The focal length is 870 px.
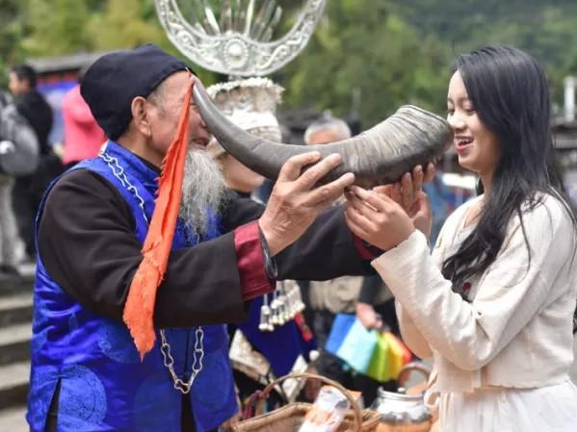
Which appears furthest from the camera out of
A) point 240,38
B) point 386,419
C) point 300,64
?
point 300,64

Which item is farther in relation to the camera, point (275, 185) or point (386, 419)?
point (386, 419)

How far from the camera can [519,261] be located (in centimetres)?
193

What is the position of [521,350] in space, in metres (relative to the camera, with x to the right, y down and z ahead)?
(0.52, 0.30, 1.99)

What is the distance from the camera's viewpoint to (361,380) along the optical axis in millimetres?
4600

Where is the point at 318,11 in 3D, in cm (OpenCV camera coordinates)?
(16, -110, 466)

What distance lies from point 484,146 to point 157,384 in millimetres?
950

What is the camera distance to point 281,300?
3467 millimetres

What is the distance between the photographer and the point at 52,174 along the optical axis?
799cm

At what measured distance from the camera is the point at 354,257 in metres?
2.24

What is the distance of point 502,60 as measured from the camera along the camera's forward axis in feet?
6.57

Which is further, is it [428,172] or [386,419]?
[386,419]

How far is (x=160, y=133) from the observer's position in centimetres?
213

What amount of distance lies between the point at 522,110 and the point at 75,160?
511 cm

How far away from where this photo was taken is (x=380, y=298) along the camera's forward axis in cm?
458

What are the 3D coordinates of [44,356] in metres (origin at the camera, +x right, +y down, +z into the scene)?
(-0.59, 0.34, 2.10)

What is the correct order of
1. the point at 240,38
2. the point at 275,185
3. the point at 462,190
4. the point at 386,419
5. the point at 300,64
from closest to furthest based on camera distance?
the point at 275,185 → the point at 386,419 → the point at 240,38 → the point at 462,190 → the point at 300,64

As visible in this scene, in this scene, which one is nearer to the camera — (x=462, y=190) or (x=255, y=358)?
(x=255, y=358)

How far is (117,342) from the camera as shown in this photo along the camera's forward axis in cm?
201

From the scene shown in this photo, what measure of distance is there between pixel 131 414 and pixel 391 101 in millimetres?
45965

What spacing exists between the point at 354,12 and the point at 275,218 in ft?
175

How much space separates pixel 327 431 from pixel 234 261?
42.6 inches

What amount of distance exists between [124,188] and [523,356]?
3.30 feet
